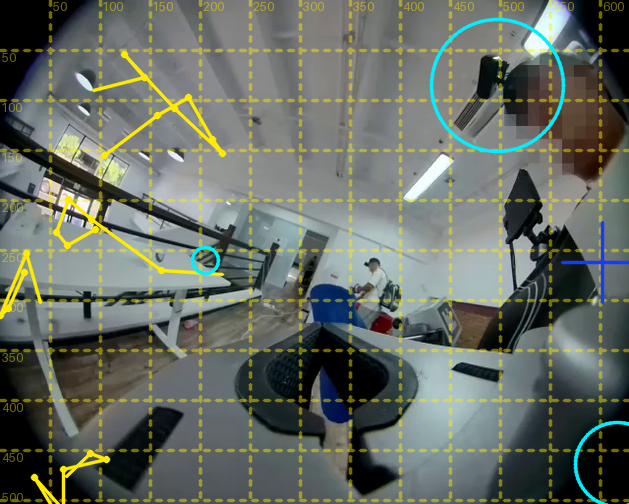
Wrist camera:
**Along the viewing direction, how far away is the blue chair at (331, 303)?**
0.16 meters.

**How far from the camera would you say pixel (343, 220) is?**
3.55 meters.

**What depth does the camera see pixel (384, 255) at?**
3.40 meters.

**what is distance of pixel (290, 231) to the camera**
5.71 meters.

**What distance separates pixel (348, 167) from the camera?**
3.22 meters.

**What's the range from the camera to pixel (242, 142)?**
3.85 meters.

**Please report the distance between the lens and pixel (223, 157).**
3.97 meters.

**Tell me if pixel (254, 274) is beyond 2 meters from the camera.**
Yes.

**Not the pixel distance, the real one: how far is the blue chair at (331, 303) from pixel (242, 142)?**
5.70 meters.

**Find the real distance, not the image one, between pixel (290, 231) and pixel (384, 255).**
3.65 meters.

